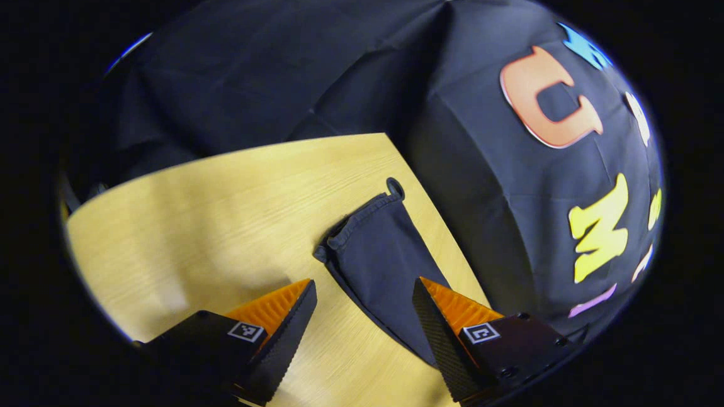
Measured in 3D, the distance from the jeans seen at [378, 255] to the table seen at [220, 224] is 7.1 inches.
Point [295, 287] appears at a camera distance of 4.8 inches.
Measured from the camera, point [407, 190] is 16.8 inches away.
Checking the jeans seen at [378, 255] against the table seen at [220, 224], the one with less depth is the table.
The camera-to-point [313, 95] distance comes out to 19.0 inches.
